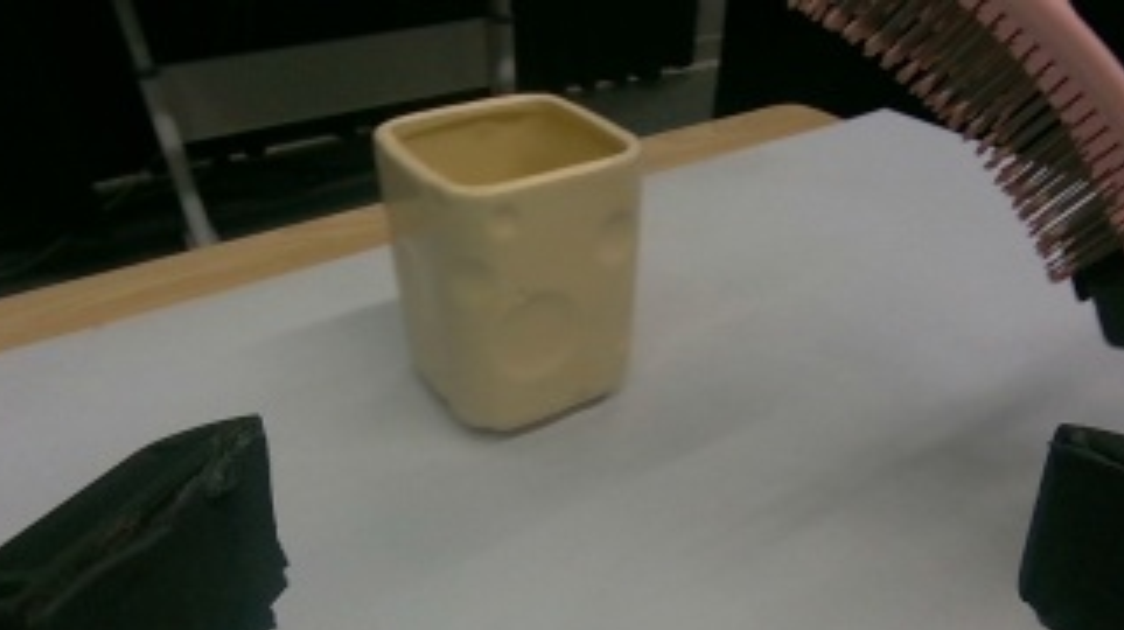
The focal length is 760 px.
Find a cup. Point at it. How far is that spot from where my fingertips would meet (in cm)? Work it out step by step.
Where the fingertips would meet: at (647, 464), depth ≈ 11.2 cm
Cup: at (512, 253), depth ≈ 26.0 cm
Ahead = object depth - fingertip depth = 26.0 - 11.2 = 14.8 cm
Right of the fingertips ≈ -3.2 cm
Down from the fingertips ≈ -6.3 cm
Total distance = √(ahead² + right² + down²) = √(14.8² + (-3.2)² + (-6.3)²) = 16.4 cm
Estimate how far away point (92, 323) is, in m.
0.414
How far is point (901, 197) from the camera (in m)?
0.502
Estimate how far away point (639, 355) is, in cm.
36.3
